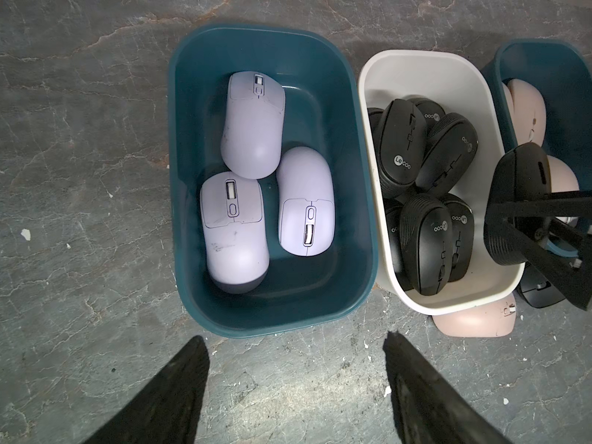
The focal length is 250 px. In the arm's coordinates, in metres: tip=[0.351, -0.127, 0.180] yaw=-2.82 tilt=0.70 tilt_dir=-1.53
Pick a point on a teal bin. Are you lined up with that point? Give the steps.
Teal bin: pixel (311, 290)
Going straight down, the gripper lands at: (261, 299)
Gap right in the image ~ 0.052 m
Gap up in the image ~ 0.007 m
Image right, in the arm's axes = (cos(yaw), sin(yaw)) = (cos(-2.82), sin(-2.82)) = (-0.949, -0.316)
Image up, in the arm's axes = (-sin(yaw), cos(yaw)) = (0.316, -0.949)
Move = gap right * image right + gap up * image up = 0.052 * (-0.949, -0.316) + 0.007 * (0.316, -0.949) = (-0.047, -0.023) m
New position = tip + move = (0.351, -0.127) + (-0.047, -0.023) = (0.304, -0.150) m
Length of the move = sqrt((-0.047)**2 + (-0.023)**2) = 0.052 m
Lined up (within 0.02 m)? 0.052 >= 0.02, so no
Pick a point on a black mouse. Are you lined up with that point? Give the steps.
Black mouse: pixel (425, 218)
Going straight down, the gripper lands at: (261, 299)
Gap right in the image ~ 0.147 m
Gap up in the image ~ 0.072 m
Image right, in the arm's axes = (cos(yaw), sin(yaw)) = (cos(-2.82), sin(-2.82)) = (-0.949, -0.316)
Image up, in the arm's axes = (-sin(yaw), cos(yaw)) = (0.316, -0.949)
Move = gap right * image right + gap up * image up = 0.147 * (-0.949, -0.316) + 0.072 * (0.316, -0.949) = (-0.117, -0.115) m
New position = tip + move = (0.351, -0.127) + (-0.117, -0.115) = (0.234, -0.242) m
Length of the move = sqrt((-0.117)**2 + (-0.115)**2) = 0.164 m
Lined up (within 0.02 m)? 0.164 >= 0.02, so no
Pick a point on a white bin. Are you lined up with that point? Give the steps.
White bin: pixel (400, 74)
Going straight down, the gripper lands at: (261, 299)
Gap right in the image ~ 0.146 m
Gap up in the image ~ 0.229 m
Image right, in the arm's axes = (cos(yaw), sin(yaw)) = (cos(-2.82), sin(-2.82)) = (-0.949, -0.316)
Image up, in the arm's axes = (-sin(yaw), cos(yaw)) = (0.316, -0.949)
Move = gap right * image right + gap up * image up = 0.146 * (-0.949, -0.316) + 0.229 * (0.316, -0.949) = (-0.066, -0.263) m
New position = tip + move = (0.351, -0.127) + (-0.066, -0.263) = (0.285, -0.390) m
Length of the move = sqrt((-0.066)**2 + (-0.263)**2) = 0.271 m
Lined up (within 0.02 m)? 0.271 >= 0.02, so no
